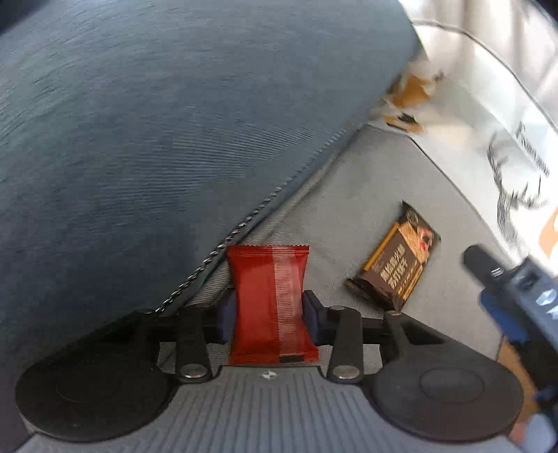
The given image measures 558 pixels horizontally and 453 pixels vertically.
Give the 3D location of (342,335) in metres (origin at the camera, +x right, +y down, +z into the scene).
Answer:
(0.024, 0.034, 0.079)

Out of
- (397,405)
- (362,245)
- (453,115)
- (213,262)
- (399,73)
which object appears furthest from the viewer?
(453,115)

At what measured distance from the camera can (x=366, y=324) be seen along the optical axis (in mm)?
91

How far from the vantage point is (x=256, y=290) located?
0.473 feet

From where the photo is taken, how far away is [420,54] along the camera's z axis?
0.719 ft

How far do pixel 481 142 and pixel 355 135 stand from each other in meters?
0.262

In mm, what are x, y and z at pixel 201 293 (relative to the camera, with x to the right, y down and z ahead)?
(-46, 39, 162)

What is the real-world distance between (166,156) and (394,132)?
1.007 feet

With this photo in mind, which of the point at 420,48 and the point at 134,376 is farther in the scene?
the point at 420,48

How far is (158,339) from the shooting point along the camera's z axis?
0.082 meters

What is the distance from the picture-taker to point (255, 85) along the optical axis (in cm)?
7.8

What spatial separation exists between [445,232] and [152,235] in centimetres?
27.6

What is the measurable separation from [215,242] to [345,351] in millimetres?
87

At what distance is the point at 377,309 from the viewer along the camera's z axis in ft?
0.609

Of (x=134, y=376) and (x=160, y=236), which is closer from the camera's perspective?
(x=134, y=376)

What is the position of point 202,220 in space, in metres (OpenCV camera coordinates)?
(-0.026, -0.005, 0.097)

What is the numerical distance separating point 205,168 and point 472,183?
0.376 m

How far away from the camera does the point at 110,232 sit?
0.193 ft

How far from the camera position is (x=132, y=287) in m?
0.081

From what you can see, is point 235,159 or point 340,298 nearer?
point 235,159

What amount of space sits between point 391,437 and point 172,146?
0.088m

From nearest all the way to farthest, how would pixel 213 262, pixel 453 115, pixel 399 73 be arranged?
1. pixel 213 262
2. pixel 399 73
3. pixel 453 115

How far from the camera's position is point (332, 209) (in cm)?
21.9
